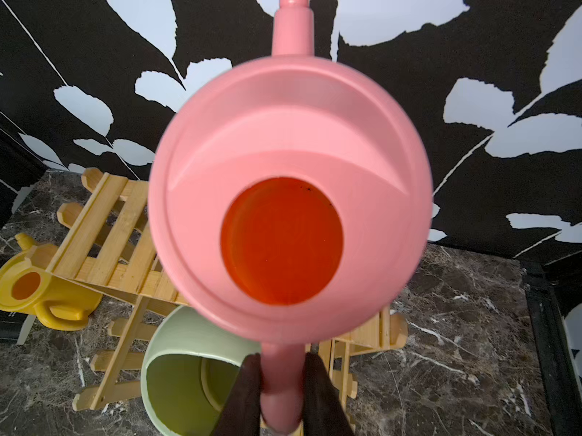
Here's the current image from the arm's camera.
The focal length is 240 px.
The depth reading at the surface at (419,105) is 29.6 cm.
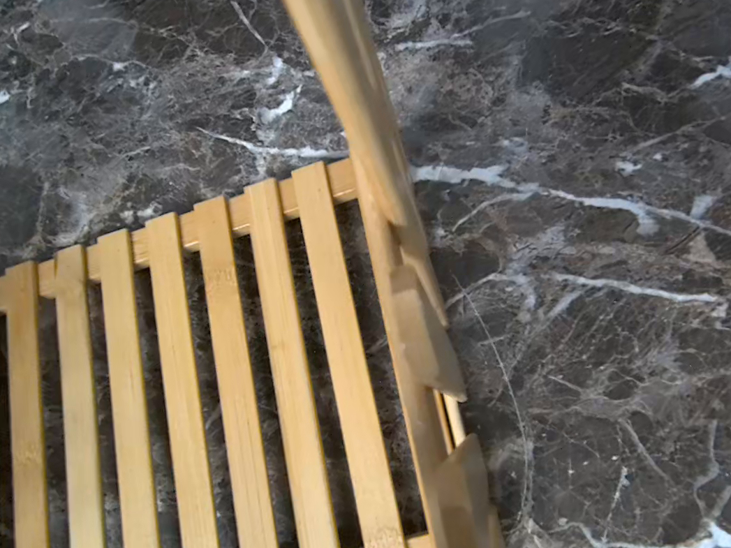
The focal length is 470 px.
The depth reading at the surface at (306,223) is 25.8 cm.
